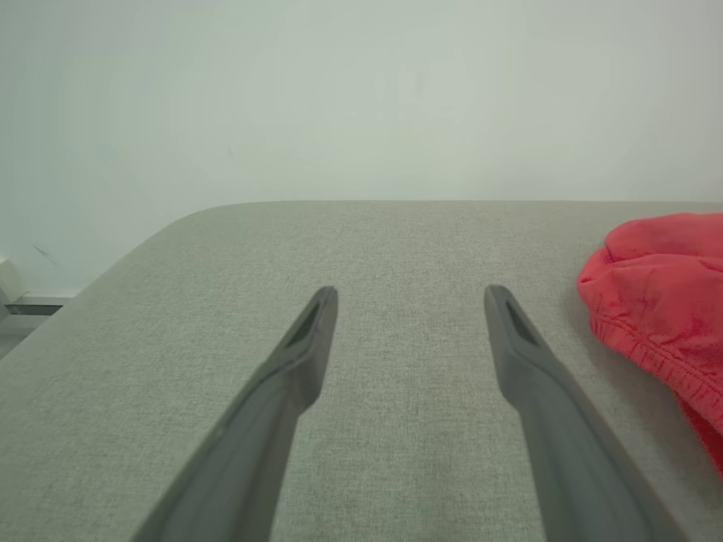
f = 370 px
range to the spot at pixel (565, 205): 44.2 cm
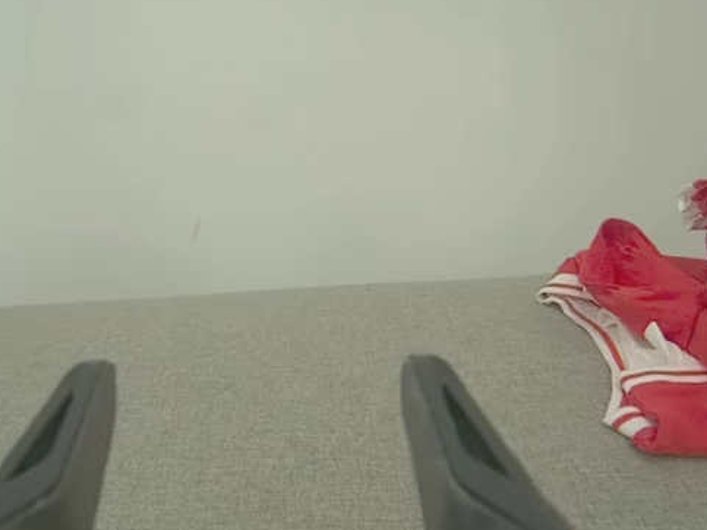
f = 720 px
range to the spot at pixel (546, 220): 66.8 cm
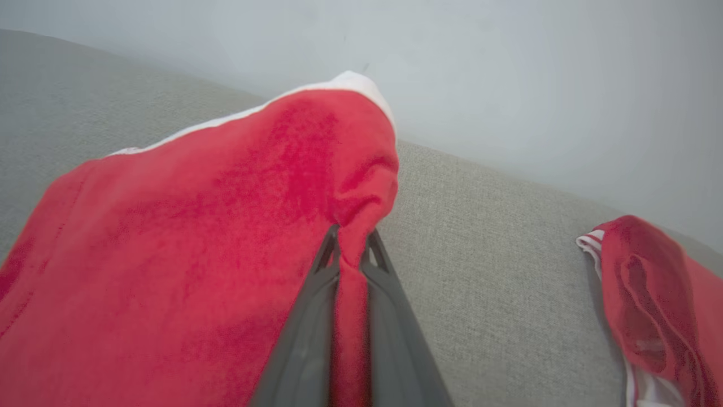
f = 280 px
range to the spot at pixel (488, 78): 35.1 cm
